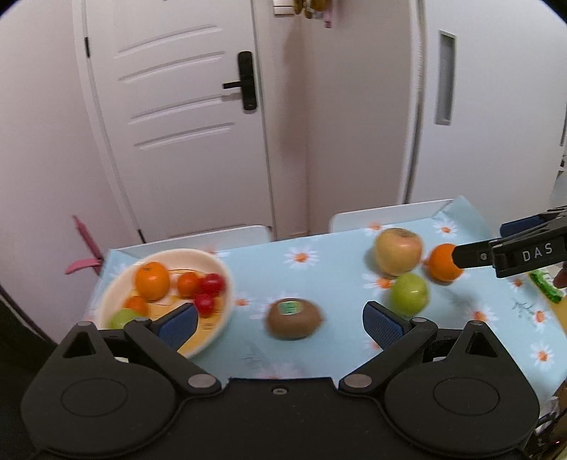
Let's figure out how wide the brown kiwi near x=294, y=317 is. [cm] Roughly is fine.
5 cm
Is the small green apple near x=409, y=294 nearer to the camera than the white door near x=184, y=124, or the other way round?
the small green apple
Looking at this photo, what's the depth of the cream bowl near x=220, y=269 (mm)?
353 mm
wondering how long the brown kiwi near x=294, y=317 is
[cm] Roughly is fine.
7 cm
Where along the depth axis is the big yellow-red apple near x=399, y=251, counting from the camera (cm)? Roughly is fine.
32 cm
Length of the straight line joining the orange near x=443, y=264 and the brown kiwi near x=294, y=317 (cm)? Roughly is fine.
22 cm
